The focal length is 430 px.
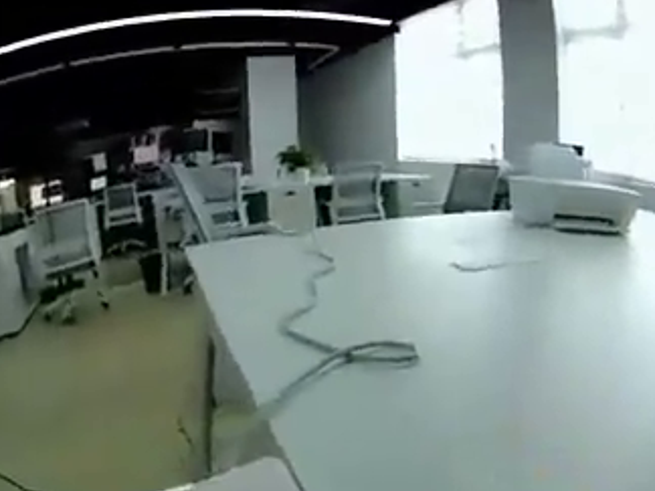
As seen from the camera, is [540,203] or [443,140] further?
[443,140]

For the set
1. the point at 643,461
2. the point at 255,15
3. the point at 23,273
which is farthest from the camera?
the point at 255,15

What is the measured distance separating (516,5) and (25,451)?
4.517 meters

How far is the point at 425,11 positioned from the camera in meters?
4.169

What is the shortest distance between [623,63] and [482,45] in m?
1.531

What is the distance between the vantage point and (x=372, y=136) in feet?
17.658

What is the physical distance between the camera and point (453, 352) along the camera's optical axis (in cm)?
44.3

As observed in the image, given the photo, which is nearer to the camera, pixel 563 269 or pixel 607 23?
pixel 563 269

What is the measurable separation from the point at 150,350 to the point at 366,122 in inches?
164.11

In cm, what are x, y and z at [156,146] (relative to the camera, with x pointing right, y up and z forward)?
(-227.4, 140.5, 530.2)

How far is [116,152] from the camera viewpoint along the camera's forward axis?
5.020m

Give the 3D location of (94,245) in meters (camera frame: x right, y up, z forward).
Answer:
(-1.911, 0.082, 3.124)

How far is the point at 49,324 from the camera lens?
285.3 cm

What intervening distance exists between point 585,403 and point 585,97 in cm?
322.7

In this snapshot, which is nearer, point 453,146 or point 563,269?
point 563,269

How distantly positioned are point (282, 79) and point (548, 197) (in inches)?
206.27

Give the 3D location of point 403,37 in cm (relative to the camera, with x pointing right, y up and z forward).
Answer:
(84.8, 255.8, 465.4)

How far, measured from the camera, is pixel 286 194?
11.170ft

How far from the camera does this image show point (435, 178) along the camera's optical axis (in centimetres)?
443.0

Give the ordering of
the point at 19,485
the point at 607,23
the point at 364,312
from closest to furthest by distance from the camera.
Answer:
1. the point at 364,312
2. the point at 19,485
3. the point at 607,23

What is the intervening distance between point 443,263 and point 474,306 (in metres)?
0.250

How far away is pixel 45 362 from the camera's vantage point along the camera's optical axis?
85.41 inches

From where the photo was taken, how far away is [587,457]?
245mm
